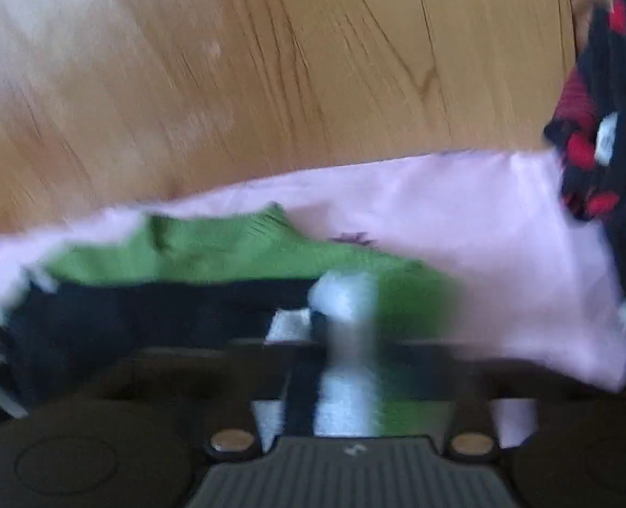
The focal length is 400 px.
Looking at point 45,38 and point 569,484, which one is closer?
point 569,484

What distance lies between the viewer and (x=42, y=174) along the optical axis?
0.34m

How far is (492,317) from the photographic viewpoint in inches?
6.57

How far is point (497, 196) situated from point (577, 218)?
0.167ft

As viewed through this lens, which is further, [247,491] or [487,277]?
[487,277]

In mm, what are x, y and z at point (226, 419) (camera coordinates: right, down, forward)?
(-15, 29, 65)

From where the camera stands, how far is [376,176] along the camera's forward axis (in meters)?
0.26

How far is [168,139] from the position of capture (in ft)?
0.90

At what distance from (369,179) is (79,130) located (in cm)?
24.7

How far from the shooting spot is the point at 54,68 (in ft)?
0.79

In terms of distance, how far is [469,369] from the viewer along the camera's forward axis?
7.4 centimetres

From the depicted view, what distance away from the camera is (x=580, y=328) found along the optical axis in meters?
0.14

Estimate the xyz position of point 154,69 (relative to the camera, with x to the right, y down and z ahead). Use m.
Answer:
(-0.109, -0.121, 0.231)

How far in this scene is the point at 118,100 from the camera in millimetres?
256

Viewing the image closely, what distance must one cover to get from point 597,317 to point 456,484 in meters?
0.14

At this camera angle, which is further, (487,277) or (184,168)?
(184,168)

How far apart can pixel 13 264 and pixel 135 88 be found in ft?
0.88
